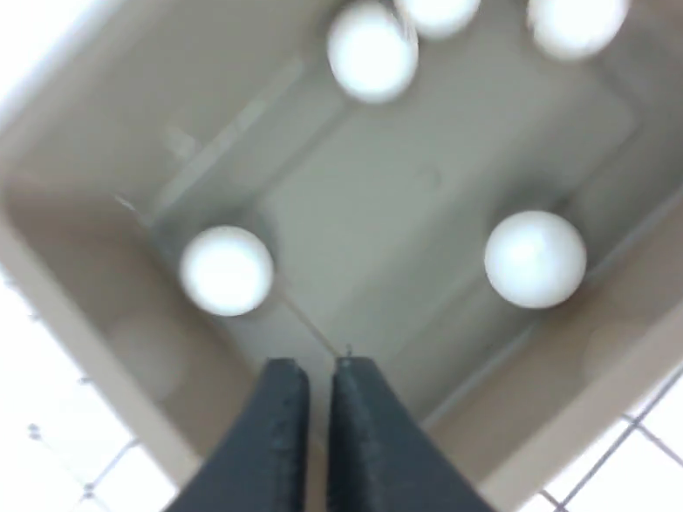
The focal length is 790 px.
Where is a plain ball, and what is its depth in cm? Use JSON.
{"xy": [535, 259], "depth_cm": 29.2}
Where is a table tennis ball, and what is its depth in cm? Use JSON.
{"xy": [224, 261], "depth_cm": 30.9}
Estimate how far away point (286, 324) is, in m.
0.33
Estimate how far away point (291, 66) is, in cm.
33.3
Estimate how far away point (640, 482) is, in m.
0.30
